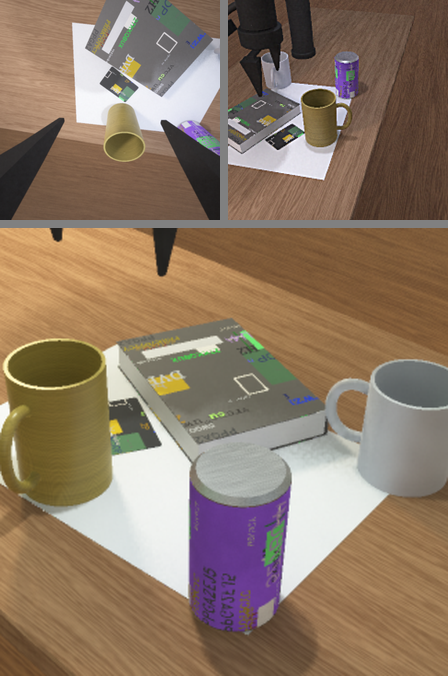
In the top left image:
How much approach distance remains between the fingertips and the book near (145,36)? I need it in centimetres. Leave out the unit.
13.0

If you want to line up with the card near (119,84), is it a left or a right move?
right

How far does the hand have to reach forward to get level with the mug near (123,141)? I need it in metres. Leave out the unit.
0.099

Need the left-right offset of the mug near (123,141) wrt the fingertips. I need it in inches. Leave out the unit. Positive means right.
1.1

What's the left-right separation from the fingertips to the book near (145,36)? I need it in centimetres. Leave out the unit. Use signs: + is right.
6.0

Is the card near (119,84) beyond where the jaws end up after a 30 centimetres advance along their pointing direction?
Nope

